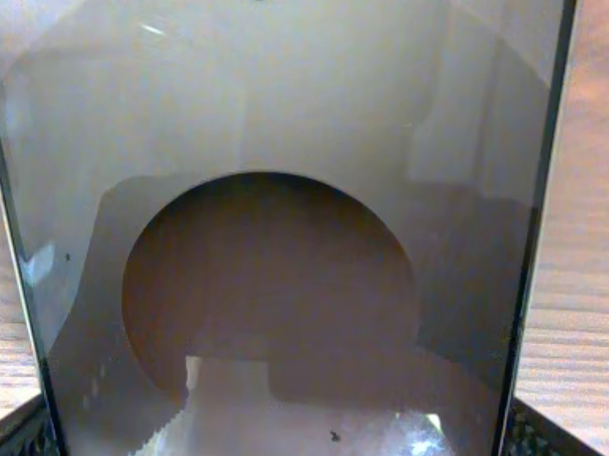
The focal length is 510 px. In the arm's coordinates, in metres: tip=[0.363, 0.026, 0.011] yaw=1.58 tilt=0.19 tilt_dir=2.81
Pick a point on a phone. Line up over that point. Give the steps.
Phone: at (270, 122)
Going straight down, the gripper lands at: (283, 419)
Error right in the image: about -0.002 m
Error up in the image: about 0.055 m
Image right, in the arm's axes = (cos(yaw), sin(yaw)) = (cos(1.58), sin(1.58)) = (-0.009, 1.000)
Image up, in the arm's axes = (-sin(yaw), cos(yaw)) = (-1.000, -0.009)
Move = error right * image right + error up * image up = -0.002 * (-0.009, 1.000) + 0.055 * (-1.000, -0.009) = (-0.055, -0.002) m
Goal = tip + move = (0.363, 0.026) + (-0.055, -0.002) = (0.308, 0.024) m
Length of the move = sqrt((-0.055)^2 + (-0.002)^2) = 0.055 m
Lined up before moving (within 0.02 m)? 0.055 >= 0.02, so no
